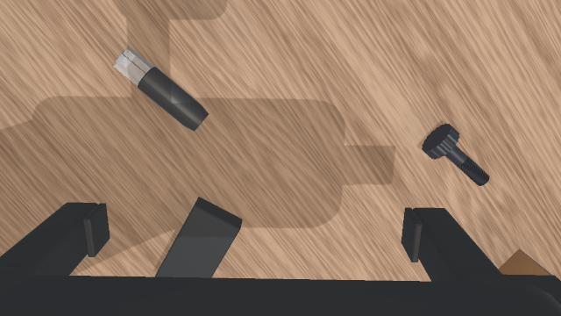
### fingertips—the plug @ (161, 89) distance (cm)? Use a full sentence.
The gap between the jaw tips and the plug @ (161, 89) is about 9 centimetres.

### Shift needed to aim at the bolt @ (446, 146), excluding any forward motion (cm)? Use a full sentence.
Pointing the fingers straight at the bolt @ (446, 146) calls for a shift of 9 centimetres right and 1 centimetre up.

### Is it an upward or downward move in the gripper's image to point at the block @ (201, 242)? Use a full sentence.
For pointing at the block @ (201, 242), the required shift in the wrist image is down.

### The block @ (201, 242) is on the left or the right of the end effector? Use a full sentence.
To reach the block @ (201, 242), the hand has to go left.

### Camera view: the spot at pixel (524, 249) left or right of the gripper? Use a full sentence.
In this image, the spot at pixel (524, 249) sits on the gripper's right.

